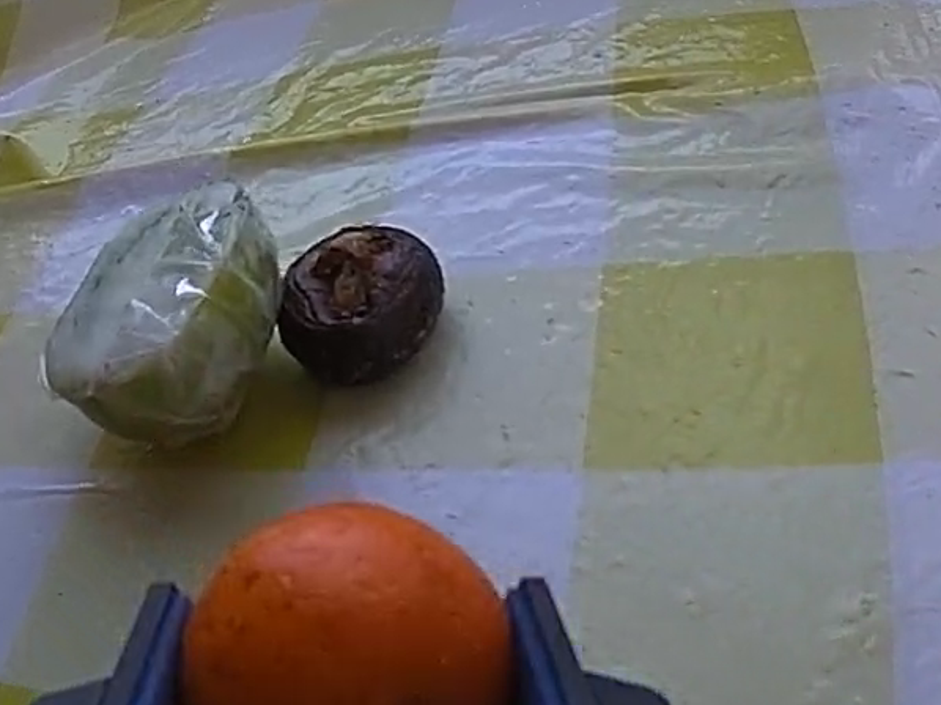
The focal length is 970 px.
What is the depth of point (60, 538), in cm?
20.9
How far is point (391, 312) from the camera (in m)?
0.197
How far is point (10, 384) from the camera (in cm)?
25.3
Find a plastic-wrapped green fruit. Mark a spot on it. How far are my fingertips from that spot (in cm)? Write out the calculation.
Where the fingertips would meet: pixel (360, 639), depth ~ 12.9 cm
Plastic-wrapped green fruit: pixel (159, 340), depth ~ 18.1 cm
Ahead = object depth - fingertip depth = 18.1 - 12.9 = 5.2 cm
Right of the fingertips ~ -3.7 cm
Down from the fingertips ~ -4.3 cm
Total distance = sqrt(ahead**2 + right**2 + down**2) = sqrt(5.2**2 + (-3.7)**2 + (-4.3)**2) = 7.7 cm
